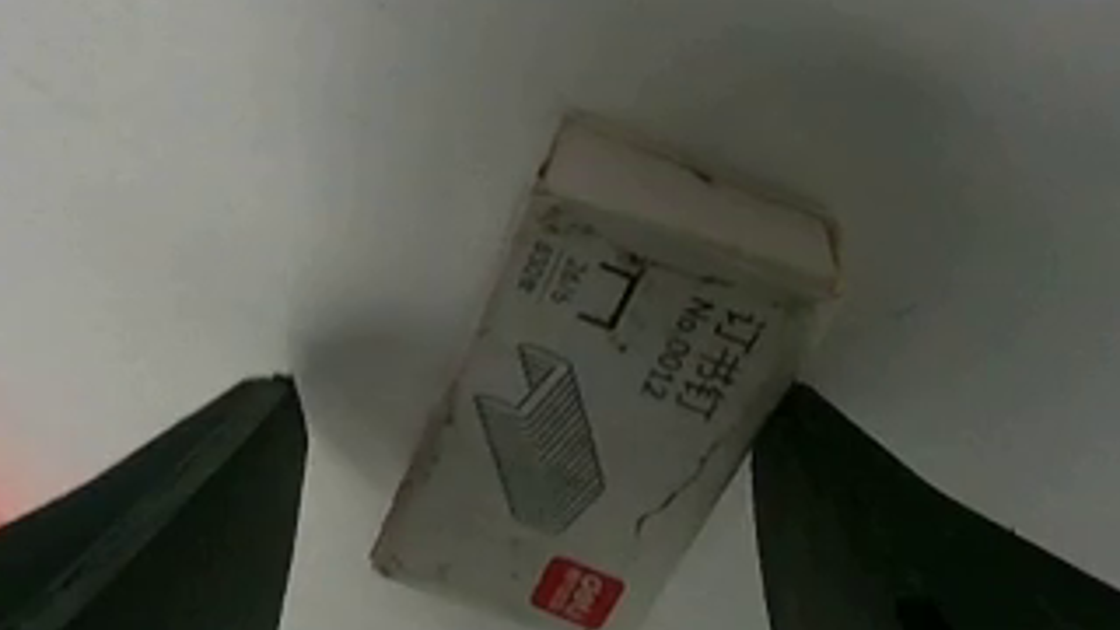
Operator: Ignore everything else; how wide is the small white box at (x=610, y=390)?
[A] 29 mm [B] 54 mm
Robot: A
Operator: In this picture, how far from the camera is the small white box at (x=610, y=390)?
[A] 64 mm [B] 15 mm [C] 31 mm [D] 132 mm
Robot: D
